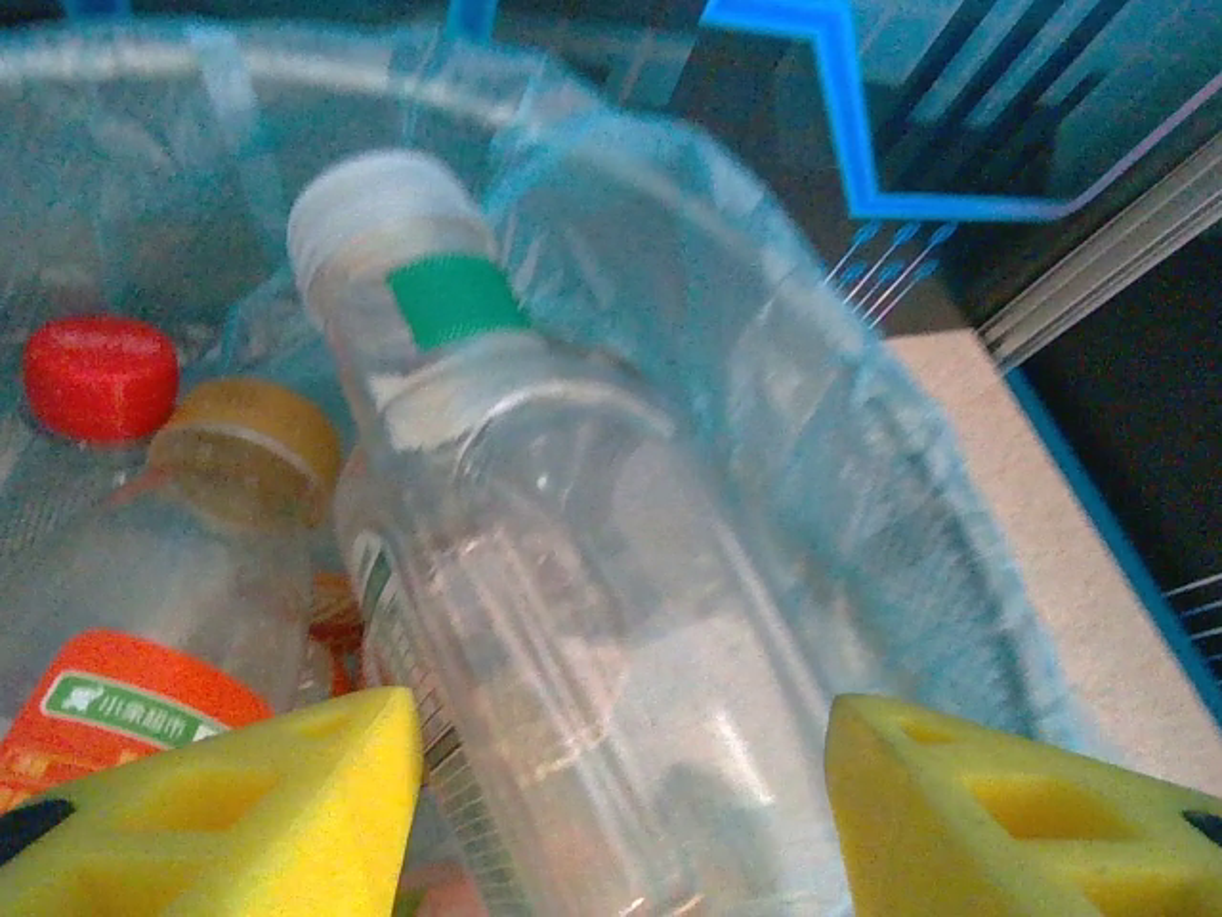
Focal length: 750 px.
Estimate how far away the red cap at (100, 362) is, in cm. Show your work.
True span ≈ 3.0 cm
Endpoints: (100, 316), (100, 442)
Apparent span = 442 − 316 = 126 px
Depth = focal length × true span / apparent span = 750 × 3.0 / 126 = 17.9 cm
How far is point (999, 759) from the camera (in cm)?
7.0
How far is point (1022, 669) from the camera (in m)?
0.147
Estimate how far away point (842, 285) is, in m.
0.532
